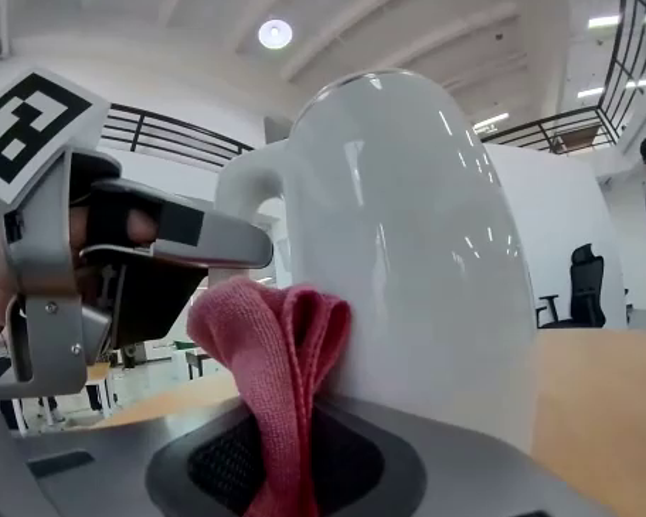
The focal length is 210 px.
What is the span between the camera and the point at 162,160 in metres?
2.063

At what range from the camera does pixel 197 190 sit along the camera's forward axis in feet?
7.753

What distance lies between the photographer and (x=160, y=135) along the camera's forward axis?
7.420 feet

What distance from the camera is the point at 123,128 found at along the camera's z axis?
1853 mm

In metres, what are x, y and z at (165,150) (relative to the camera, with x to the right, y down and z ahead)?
(-2.017, -1.514, 2.283)

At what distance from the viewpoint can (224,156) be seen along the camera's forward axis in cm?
302.2

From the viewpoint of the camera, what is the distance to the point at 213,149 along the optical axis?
9.487 feet

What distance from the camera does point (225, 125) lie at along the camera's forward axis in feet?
10.807

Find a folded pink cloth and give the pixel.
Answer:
(274,395)

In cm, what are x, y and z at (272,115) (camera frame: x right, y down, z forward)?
(-98.6, -313.4, 421.5)

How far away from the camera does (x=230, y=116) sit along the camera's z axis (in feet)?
11.136
